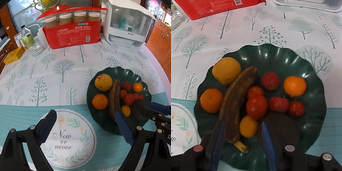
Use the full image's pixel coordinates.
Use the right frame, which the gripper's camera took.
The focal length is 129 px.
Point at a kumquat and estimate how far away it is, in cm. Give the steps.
Position in the image: (248, 126)
Edge pixels: (243, 136), (253, 118)
Size in the image = √((253 − 243)² + (136 − 118)²) = 21 px
Physical size ≈ 3.2 cm
Depth = focal length × physical size ÷ size in the image = 129 × 3.2 ÷ 21 = 19.7 cm
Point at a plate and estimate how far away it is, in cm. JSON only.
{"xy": [284, 54], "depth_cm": 24.0}
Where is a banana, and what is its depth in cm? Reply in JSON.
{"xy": [236, 103], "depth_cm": 21.0}
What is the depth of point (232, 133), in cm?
19.7
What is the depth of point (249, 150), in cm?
19.8
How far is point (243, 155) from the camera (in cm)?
19.5
